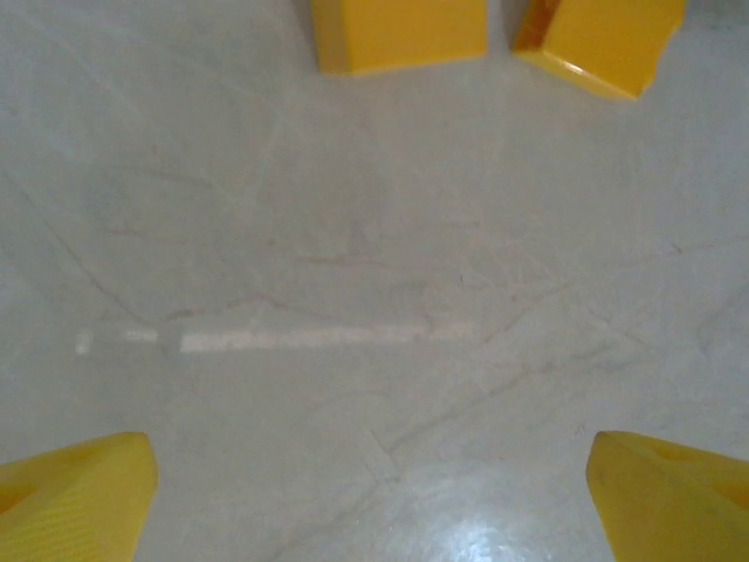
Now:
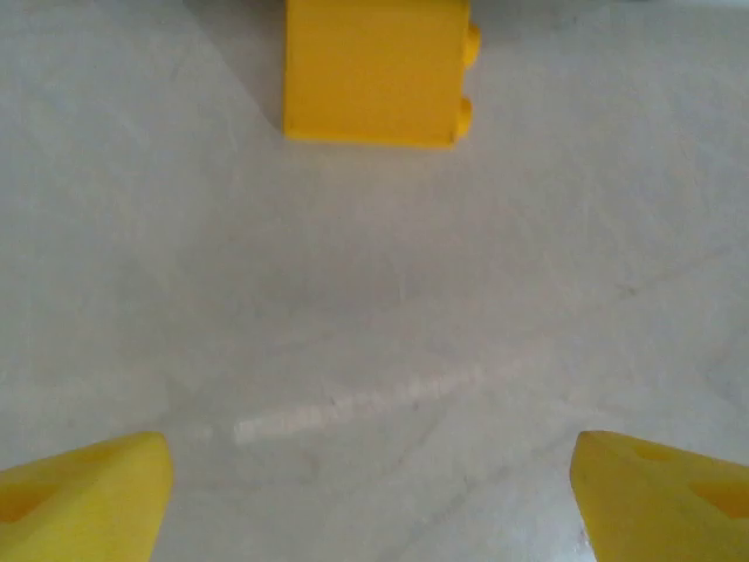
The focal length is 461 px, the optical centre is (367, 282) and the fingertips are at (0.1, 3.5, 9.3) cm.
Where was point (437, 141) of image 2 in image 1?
[629, 92]
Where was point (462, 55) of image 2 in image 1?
[672, 30]
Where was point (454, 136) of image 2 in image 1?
[640, 93]
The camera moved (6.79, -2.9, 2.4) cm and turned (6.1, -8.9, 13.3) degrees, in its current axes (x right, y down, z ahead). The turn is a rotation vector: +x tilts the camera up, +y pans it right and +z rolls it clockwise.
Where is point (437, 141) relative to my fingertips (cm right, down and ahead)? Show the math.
In image 1: (629, 92)
Lens distortion: small
With the camera's turn undone = (629, 92) rotated by (-6.1, 8.9, -13.3) degrees = (667, 66)
Shift in x = 667 - 437 = 230 px
Pixels from centre = 667 - 367 = 300 px
Depth = (focal length * move right - pixels from centre * move ahead) / shift = (461 * 6.79 - 300 * 2.4) / 230 = (3130.19 - 720) / 230 = 2410.19 / 230 = 10.5 cm
Right of the camera = (x - centre x) * depth / focal length = (437 - 367) * 10.5 / 461 = 1.6 cm
Down from the camera = (y - centre y) * depth / focal length = (141 - 282) * 10.5 / 461 = -3.2 cm
From the fingertips = (right, down, depth) - fingertips = (1.6, -3.2, 10.5) - (0.1, 3.5, 9.3) = (1.5, -6.7, 1.2) cm
Between the fingers? no
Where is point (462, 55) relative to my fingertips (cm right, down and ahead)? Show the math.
In image 1: (672, 30)
Lens distortion: small
With the camera's turn undone = (672, 30) rotated by (-6.1, 8.9, -13.3) degrees = (695, -7)
Shift in x = 695 - 462 = 233 px
Pixels from centre = 695 - 367 = 328 px
Depth = (focal length * move right - pixels from centre * move ahead) / shift = (461 * 6.79 - 328 * 2.4) / 233 = (3130.19 - 787.2) / 233 = 2342.99 / 233 = 10.1 cm
Right of the camera = (x - centre x) * depth / focal length = (462 - 367) * 10.1 / 461 = 2.1 cm
Down from the camera = (y - centre y) * depth / focal length = (55 - 282) * 10.1 / 461 = -5.0 cm
From the fingertips = (right, down, depth) - fingertips = (2.1, -5.0, 10.1) - (0.1, 3.5, 9.3) = (2.0, -8.5, 0.8) cm
Between the fingers? no
